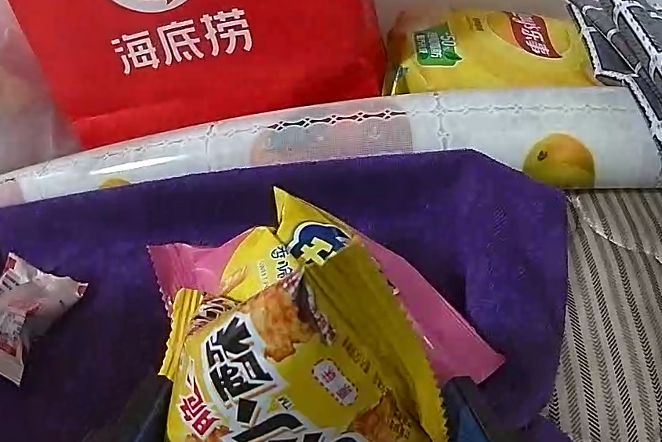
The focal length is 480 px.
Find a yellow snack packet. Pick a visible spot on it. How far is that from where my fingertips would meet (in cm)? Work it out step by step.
Where the fingertips would meet: pixel (313, 393), depth ≈ 12.9 cm
Yellow snack packet: pixel (310, 381), depth ≈ 8.7 cm
Forward = object depth - fingertip depth = 8.7 - 12.9 = -4.2 cm
Right of the fingertips ≈ -0.1 cm
Down from the fingertips ≈ -1.4 cm
Distance = sqrt(forward^2 + right^2 + down^2) = sqrt((-4.2)^2 + (-0.1)^2 + (-1.4)^2) = 4.4 cm
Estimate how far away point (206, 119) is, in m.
0.299
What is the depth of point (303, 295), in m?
0.084
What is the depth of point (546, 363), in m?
0.145
